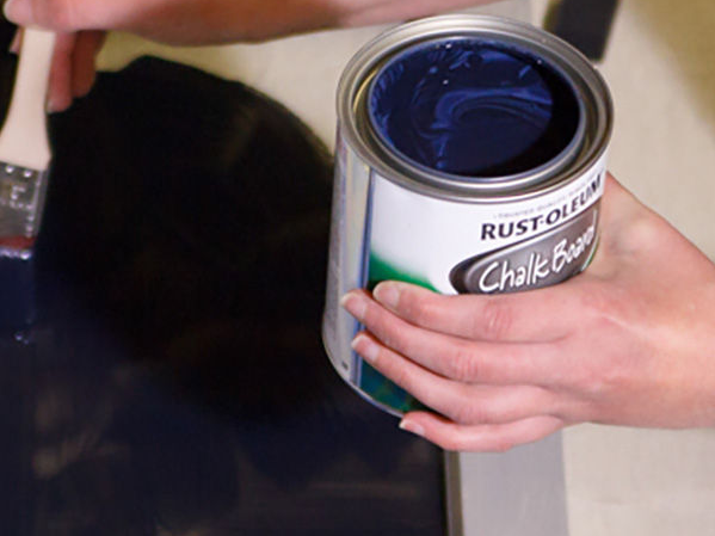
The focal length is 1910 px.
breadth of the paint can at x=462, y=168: 0.119 metres
